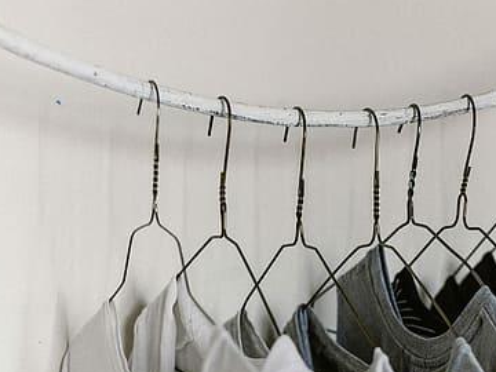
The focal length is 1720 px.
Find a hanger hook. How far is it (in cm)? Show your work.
Location: (225, 163)
Opposite edges: (223, 234), (226, 95)
Apparent size = √((226 − 223)² + (234 − 95)²) = 139 px
Physical size ≈ 9.3 cm
Depth = focal length × physical size / apparent size = 1720 × 9.3 / 139 = 115.1 cm
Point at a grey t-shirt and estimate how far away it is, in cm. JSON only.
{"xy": [437, 347], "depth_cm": 122.2}
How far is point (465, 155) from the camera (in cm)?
150.2
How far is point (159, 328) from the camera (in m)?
1.207
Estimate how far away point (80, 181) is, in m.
1.229
